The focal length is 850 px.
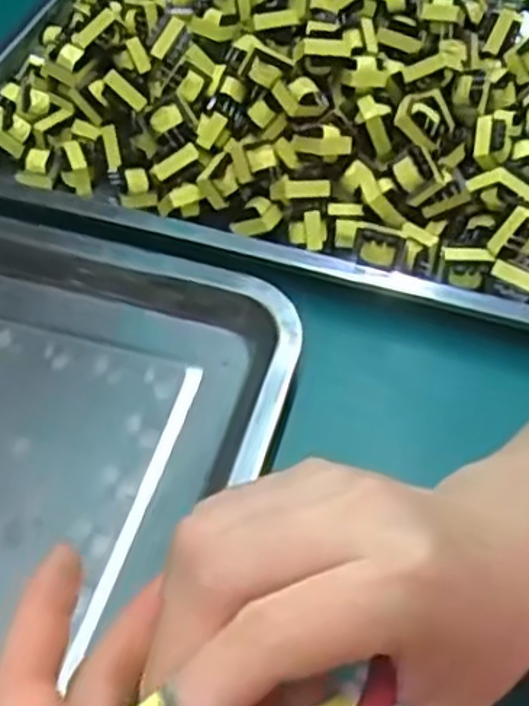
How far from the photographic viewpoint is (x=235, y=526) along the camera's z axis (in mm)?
228

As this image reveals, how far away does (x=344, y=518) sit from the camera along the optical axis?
223 millimetres

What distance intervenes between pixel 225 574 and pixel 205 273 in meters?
0.207

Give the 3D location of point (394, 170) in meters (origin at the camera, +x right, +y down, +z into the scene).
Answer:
(0.064, -0.090, 0.409)

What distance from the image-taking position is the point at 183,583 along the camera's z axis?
0.727 feet

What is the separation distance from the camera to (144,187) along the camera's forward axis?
1.453 feet

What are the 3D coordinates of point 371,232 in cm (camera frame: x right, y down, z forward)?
(5.0, -5.7, 39.4)

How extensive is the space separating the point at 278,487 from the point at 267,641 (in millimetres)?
45

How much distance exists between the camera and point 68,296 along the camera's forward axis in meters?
0.413

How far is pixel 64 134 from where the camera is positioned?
0.460 metres

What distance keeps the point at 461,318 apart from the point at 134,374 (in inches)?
6.04

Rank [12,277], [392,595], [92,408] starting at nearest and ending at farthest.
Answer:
[392,595] → [92,408] → [12,277]

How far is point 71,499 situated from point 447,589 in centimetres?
18.9

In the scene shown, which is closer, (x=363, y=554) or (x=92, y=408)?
(x=363, y=554)

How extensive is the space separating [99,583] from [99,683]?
0.087 meters

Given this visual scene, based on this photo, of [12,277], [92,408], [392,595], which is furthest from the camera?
[12,277]

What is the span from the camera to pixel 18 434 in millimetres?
373

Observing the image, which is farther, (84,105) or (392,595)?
(84,105)

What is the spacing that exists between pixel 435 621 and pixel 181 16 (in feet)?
1.166

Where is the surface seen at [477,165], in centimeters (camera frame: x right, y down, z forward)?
(10.9, -9.6, 42.9)

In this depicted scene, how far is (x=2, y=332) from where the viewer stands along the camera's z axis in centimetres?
40.3

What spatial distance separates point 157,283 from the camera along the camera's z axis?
40.4 centimetres
